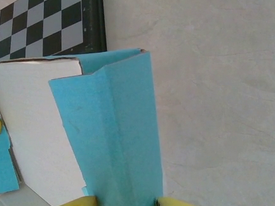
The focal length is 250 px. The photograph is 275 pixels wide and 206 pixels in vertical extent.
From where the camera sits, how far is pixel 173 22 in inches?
14.49

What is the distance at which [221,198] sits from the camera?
0.272 m

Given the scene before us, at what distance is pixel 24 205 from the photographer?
22.5 centimetres

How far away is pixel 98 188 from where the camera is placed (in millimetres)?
83

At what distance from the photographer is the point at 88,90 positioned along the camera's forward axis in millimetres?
68

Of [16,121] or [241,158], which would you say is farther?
[241,158]

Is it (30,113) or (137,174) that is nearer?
(137,174)

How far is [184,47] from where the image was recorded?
0.349m

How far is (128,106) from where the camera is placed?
0.241 ft

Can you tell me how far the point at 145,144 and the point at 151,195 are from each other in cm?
2.0

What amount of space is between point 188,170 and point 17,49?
35.6cm

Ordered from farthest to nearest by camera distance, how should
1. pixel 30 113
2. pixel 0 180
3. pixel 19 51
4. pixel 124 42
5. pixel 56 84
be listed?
pixel 19 51
pixel 124 42
pixel 0 180
pixel 30 113
pixel 56 84

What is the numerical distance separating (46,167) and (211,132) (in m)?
0.192

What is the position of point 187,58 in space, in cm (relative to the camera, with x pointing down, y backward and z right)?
(-6.0, -34.2, 6.6)

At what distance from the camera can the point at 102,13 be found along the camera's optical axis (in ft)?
1.403

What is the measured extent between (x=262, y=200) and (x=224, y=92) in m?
0.126

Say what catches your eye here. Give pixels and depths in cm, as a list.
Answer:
- box (113, 135): 7.1 cm
- black-and-grey checkerboard (30, 16): 45.0 cm

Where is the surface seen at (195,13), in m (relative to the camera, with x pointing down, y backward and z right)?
(-0.124, -0.358, 0.080)
